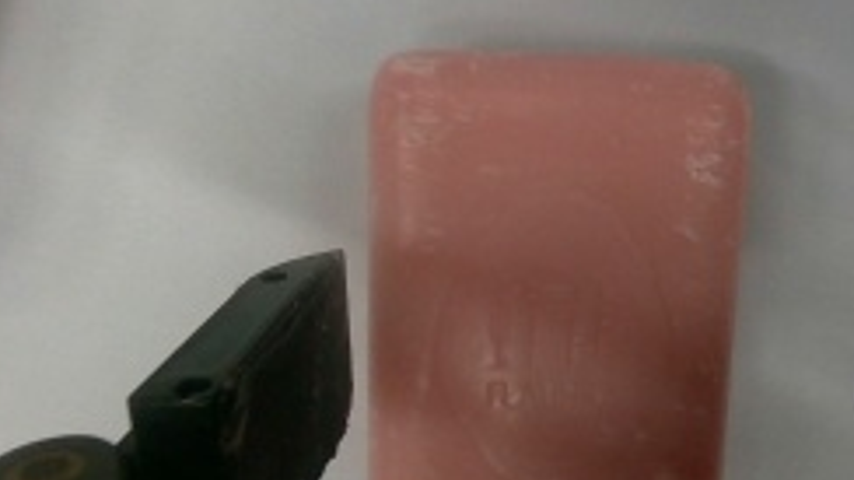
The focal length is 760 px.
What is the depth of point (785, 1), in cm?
12.8
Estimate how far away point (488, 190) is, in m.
0.10
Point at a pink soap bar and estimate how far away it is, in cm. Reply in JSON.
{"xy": [561, 162], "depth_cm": 10.1}
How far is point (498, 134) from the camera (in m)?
0.10
